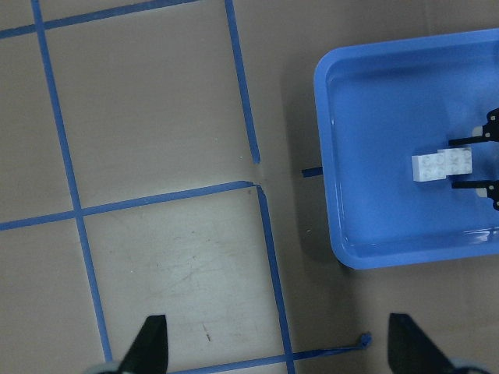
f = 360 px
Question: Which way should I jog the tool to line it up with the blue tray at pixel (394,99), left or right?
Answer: Right, no doubt.

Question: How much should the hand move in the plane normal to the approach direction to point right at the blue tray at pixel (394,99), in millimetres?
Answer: It's 167 mm right and 138 mm up in the gripper's frame.

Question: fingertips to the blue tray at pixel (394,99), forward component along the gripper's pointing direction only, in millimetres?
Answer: 310 mm.

